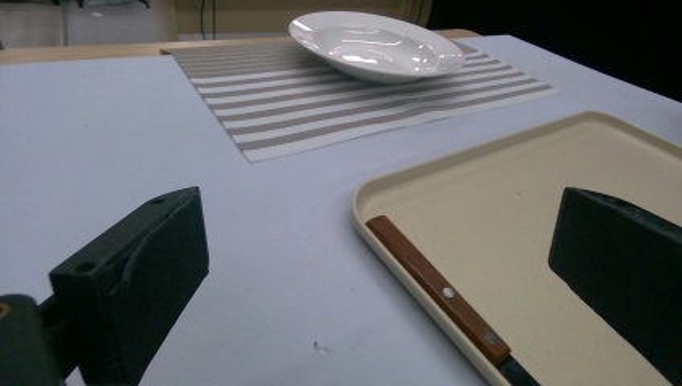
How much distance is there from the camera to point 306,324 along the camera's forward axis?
0.551 ft

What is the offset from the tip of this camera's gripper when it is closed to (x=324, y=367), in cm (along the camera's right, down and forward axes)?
(-1.7, 7.5, 4.2)

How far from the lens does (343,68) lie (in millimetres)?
373

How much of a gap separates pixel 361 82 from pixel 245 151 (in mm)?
189

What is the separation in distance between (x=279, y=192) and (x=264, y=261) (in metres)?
0.06

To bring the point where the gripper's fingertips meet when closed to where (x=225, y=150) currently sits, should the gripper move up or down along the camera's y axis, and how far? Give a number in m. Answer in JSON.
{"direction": "up", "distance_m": 0.035}

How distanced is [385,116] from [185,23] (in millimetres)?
1389

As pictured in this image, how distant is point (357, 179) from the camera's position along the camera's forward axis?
0.857 ft

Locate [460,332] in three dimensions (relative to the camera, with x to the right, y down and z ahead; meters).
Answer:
(0.056, 0.065, 0.162)

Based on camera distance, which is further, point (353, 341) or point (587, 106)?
point (587, 106)

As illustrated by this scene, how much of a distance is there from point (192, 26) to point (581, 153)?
1.51 m

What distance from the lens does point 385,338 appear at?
167 mm

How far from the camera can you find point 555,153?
0.34 metres

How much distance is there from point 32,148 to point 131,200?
0.302 ft

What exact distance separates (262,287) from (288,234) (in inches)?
1.54

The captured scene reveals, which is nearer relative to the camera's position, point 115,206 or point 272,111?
point 115,206

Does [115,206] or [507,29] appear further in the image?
[507,29]

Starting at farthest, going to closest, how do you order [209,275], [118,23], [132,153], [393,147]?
[118,23] → [393,147] → [132,153] → [209,275]

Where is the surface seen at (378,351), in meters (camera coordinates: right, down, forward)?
(0.018, 0.074, 0.162)

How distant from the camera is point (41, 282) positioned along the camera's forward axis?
0.17 metres

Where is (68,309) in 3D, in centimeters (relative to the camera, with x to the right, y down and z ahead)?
(-4.3, 1.8, 5.5)

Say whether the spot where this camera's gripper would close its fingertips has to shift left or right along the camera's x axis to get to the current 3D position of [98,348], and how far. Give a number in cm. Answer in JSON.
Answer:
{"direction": "left", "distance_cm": 5.0}

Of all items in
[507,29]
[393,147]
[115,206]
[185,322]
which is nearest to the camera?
[185,322]

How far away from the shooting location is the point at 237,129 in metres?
0.29

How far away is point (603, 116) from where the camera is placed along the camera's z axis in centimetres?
39.9

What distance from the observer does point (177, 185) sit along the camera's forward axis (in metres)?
0.23

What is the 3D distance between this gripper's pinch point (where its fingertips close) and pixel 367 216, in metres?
0.12
